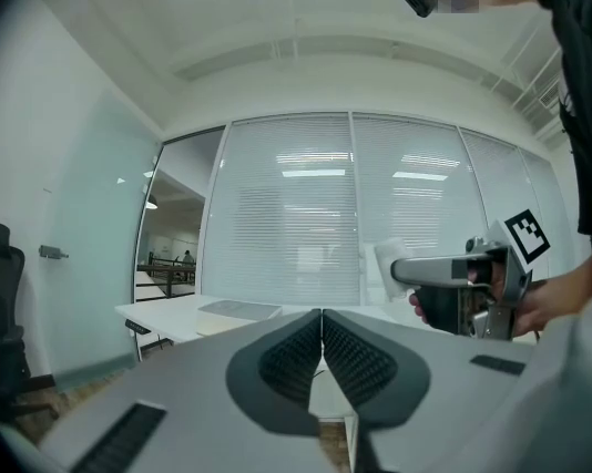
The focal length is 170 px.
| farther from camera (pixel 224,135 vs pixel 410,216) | pixel 224,135 |
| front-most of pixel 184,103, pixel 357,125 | pixel 357,125 |
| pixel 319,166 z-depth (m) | 1.085 |
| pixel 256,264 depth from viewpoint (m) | 1.087 |
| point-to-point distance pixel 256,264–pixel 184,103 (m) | 2.047 |
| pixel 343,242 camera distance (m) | 1.000 |
